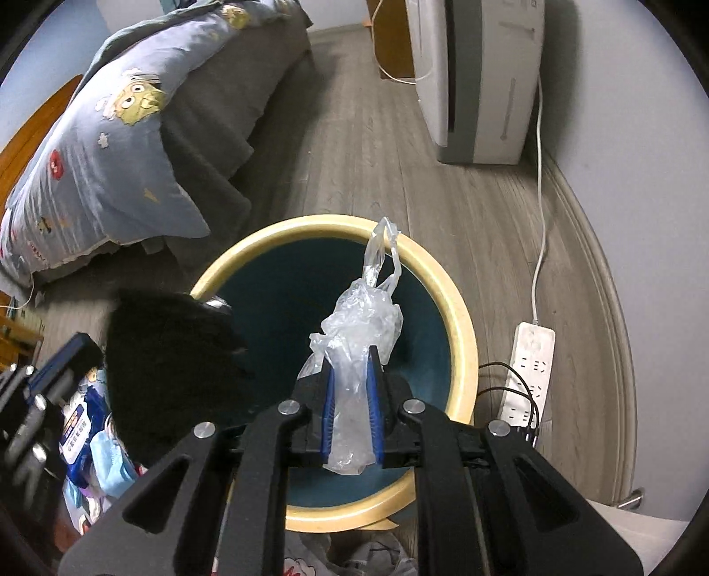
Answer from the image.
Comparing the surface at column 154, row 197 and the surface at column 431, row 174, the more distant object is the surface at column 431, row 174.
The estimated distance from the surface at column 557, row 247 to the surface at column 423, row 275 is 467 millimeters.
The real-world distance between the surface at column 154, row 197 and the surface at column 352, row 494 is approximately 474 millimeters.
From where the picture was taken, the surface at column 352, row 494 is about 158 millimeters away.
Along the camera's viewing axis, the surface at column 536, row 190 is 527 millimeters out.
